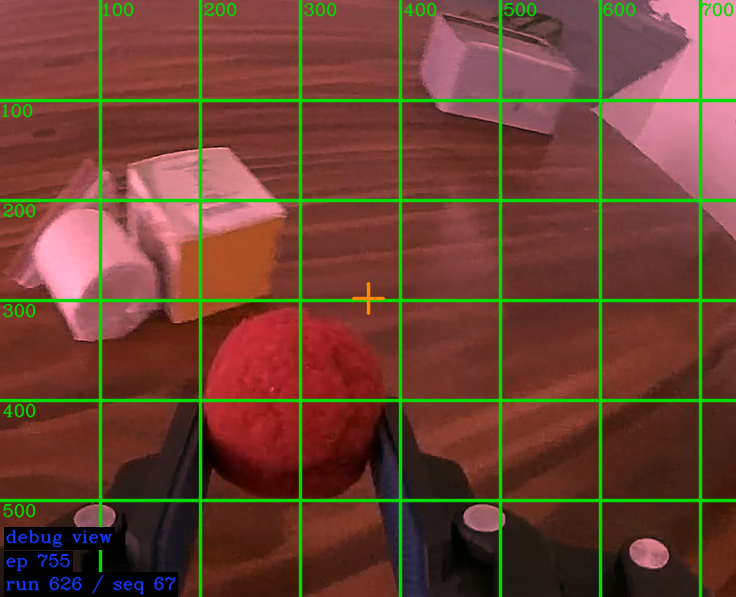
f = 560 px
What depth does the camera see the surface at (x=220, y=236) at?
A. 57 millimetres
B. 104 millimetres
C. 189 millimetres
C
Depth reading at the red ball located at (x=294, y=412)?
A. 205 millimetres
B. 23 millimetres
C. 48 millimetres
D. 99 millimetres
D
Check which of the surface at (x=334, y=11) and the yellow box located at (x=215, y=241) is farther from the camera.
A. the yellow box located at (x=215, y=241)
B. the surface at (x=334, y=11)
B
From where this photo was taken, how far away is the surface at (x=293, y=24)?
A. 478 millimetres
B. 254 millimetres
A
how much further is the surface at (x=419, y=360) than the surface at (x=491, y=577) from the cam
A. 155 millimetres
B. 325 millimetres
A
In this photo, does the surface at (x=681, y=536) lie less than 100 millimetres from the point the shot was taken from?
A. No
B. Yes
A
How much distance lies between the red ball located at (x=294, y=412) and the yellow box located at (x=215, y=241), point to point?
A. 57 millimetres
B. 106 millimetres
B
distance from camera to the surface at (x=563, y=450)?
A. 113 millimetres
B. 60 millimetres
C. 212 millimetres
C
